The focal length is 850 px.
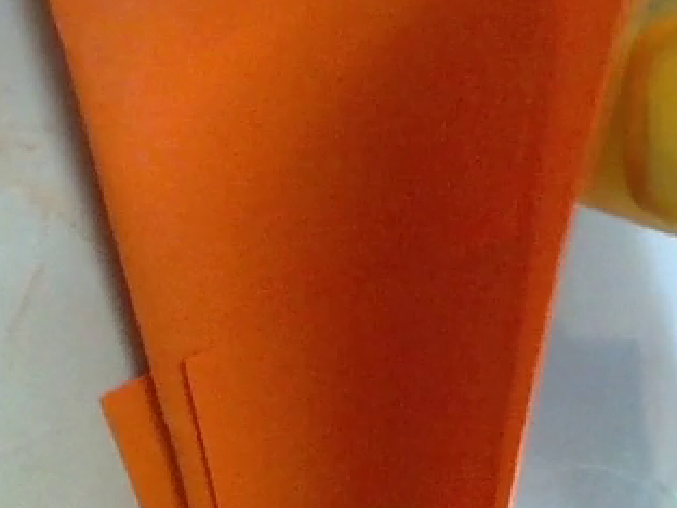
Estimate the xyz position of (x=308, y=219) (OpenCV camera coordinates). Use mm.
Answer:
(-2, -3, 77)

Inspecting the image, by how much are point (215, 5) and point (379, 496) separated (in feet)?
0.159

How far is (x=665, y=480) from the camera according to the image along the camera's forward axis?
0.255 meters

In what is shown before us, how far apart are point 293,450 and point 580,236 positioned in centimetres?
12.0

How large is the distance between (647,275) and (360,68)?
186 millimetres

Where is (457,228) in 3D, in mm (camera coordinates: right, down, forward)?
(11, -2, 77)

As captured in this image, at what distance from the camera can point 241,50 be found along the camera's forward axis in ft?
0.237

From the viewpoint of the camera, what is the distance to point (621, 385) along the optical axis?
8.43 inches

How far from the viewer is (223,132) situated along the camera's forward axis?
74 millimetres

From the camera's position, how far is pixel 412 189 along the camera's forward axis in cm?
7.7

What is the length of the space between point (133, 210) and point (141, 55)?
1.3cm

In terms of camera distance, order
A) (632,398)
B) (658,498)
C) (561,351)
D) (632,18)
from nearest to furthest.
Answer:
(632,18) < (561,351) < (632,398) < (658,498)

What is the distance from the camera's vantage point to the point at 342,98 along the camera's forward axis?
0.244 ft

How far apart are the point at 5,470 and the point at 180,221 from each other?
0.079 ft

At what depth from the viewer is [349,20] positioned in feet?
0.237

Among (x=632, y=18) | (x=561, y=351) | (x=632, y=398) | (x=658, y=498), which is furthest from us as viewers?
(x=658, y=498)

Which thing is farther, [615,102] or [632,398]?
[632,398]

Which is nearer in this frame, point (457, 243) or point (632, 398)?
point (457, 243)

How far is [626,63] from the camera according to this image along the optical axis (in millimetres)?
67

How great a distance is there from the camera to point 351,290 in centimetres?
8.0

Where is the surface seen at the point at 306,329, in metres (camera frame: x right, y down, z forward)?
(-0.003, 0.007, 0.080)

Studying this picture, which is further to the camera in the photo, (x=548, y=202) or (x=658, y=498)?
(x=658, y=498)
